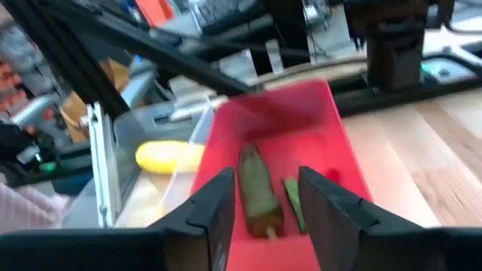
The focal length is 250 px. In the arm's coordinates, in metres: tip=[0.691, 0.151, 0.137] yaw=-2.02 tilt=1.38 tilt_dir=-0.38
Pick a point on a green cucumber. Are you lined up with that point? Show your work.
Green cucumber: at (258, 191)
Where the gripper would land if it went straight down: (294, 245)
Gap right in the picture ≈ -0.025 m
Gap up in the picture ≈ 0.073 m
Picture right, in the arm's axes = (cos(yaw), sin(yaw)) = (cos(-2.02), sin(-2.02)) = (-0.434, -0.901)
Picture up, in the arm's axes = (-sin(yaw), cos(yaw)) = (0.901, -0.434)
Move = gap right × picture right + gap up × picture up = -0.025 × (-0.434, -0.901) + 0.073 × (0.901, -0.434) = (0.077, -0.009) m
New position = tip + move = (0.691, 0.151) + (0.077, -0.009) = (0.768, 0.142) m
Distance to move = √(0.077² + (-0.009)²) = 0.078 m
Lined up (within 0.02 m)? 0.078 ≥ 0.02, so no
